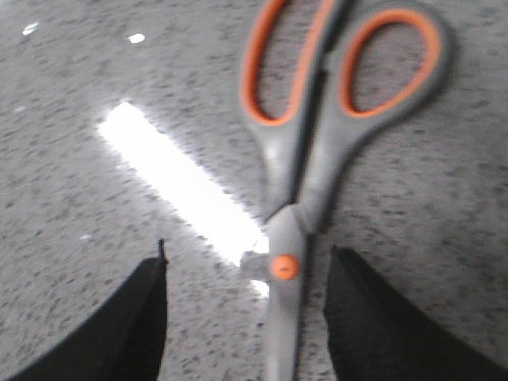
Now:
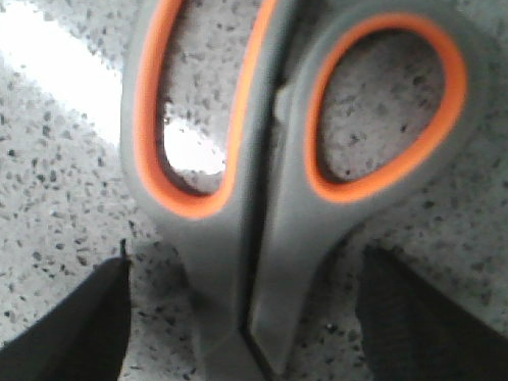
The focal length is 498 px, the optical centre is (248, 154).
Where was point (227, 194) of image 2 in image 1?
[292, 112]
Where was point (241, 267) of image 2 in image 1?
[297, 157]
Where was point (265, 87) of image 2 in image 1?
[320, 52]
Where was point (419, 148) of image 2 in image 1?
[408, 88]
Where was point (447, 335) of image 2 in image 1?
on the gripper
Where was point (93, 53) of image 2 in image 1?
[226, 38]
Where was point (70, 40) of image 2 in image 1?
[215, 31]
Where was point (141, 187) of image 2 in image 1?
[244, 108]
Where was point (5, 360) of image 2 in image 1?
on the gripper
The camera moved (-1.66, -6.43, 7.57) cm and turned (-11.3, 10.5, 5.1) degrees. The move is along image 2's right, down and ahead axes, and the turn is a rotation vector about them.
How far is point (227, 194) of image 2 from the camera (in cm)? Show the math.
Same point in image 1: (292, 112)
Lens distortion: small
Corrected for the turn = (292, 112) rotated by (11.3, -10.5, -5.1) degrees = (192, 10)
Parallax in y = 10 − 194 = -184 px
Pixels from centre = 10 − 154 = -144 px
Depth = (focal length × move down − pixels from centre × move ahead) / parallax = (498 × (-6.43) − (-144) × 7.57) / (-184) = (-3202.14 − (-1090.08)) / (-184) = -2112.06 / (-184) = 11.5 cm
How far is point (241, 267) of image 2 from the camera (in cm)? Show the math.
Same point in image 1: (297, 157)
Lens distortion: small
Corrected for the turn = (297, 157) rotated by (11.3, -10.5, -5.1) degrees = (201, 57)
Parallax in y = 57 − 267 = -210 px
Pixels from centre = 57 − 154 = -97 px
Depth = (focal length × move down − pixels from centre × move ahead) / parallax = (498 × (-6.43) − (-97) × 7.57) / (-210) = (-3202.14 − (-734.29)) / (-210) = -2467.85 / (-210) = 11.8 cm
